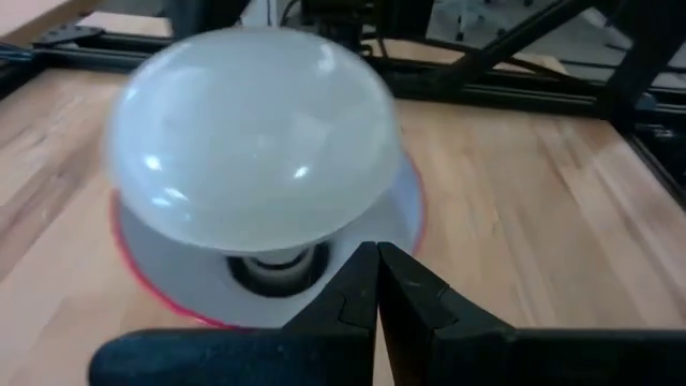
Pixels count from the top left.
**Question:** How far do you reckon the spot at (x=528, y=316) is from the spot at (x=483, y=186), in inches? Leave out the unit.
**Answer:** 5.4

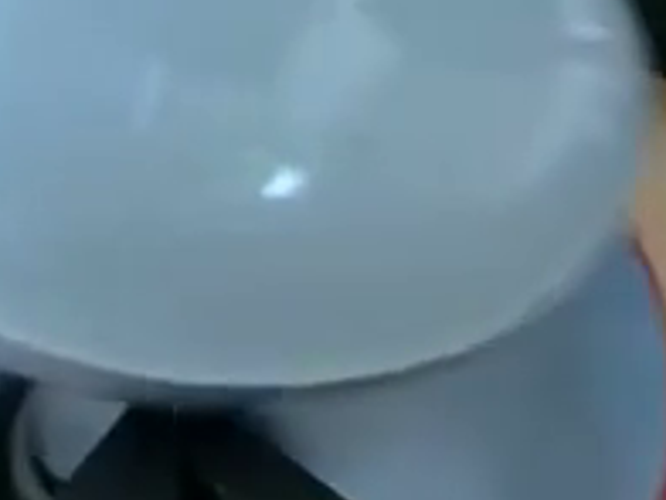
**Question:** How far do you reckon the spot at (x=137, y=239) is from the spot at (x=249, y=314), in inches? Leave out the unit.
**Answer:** 0.5

